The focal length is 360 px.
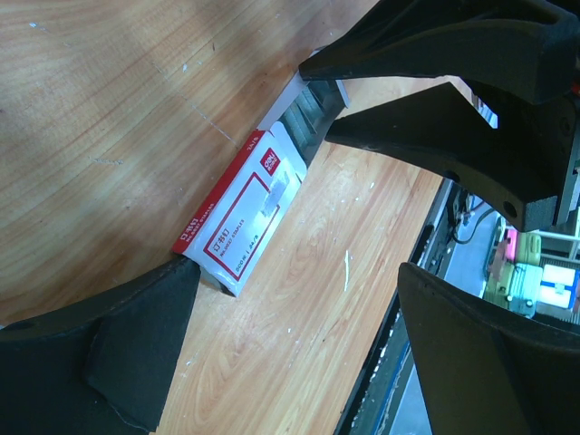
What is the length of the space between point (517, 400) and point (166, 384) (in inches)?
4.11

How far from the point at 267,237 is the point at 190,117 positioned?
0.215 feet

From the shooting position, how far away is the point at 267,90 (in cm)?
17.5

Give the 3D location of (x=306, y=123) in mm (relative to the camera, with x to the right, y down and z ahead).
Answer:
(6, -53, 193)

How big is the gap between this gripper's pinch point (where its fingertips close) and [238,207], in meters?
0.034

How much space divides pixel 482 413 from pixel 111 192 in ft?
0.411

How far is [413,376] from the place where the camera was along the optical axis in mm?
473

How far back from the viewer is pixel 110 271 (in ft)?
0.409

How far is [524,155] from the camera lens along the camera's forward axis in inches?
5.83

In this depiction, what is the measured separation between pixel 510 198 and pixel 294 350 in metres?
0.156

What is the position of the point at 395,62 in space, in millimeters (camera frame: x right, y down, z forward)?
(41, -65, 145)

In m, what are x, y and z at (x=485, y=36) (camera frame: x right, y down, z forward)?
(0.059, -0.057, 0.109)

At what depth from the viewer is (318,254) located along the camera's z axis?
0.777 feet

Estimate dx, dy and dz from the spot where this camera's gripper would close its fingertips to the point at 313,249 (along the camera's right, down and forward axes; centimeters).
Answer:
(1.2, 0.0, 8.1)

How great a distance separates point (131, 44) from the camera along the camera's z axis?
119 mm

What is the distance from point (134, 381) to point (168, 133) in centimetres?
8.6

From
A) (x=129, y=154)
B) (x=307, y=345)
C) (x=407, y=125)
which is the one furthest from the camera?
(x=307, y=345)

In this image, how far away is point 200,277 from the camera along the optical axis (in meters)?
0.159

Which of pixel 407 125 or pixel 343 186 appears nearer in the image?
pixel 407 125

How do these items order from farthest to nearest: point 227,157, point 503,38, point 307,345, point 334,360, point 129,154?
1. point 334,360
2. point 307,345
3. point 227,157
4. point 129,154
5. point 503,38

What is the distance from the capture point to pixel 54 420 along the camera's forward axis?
6.9 centimetres

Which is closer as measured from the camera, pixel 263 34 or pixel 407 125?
pixel 263 34

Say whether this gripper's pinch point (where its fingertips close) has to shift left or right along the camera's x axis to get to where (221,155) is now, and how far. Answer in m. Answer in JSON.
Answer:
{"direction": "left", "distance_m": 0.032}

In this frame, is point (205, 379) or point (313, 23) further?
point (313, 23)

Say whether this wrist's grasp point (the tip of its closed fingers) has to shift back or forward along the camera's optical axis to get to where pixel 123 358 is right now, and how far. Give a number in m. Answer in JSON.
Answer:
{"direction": "back", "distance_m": 0.059}

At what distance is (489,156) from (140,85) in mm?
145

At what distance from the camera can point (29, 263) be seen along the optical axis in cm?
10.4
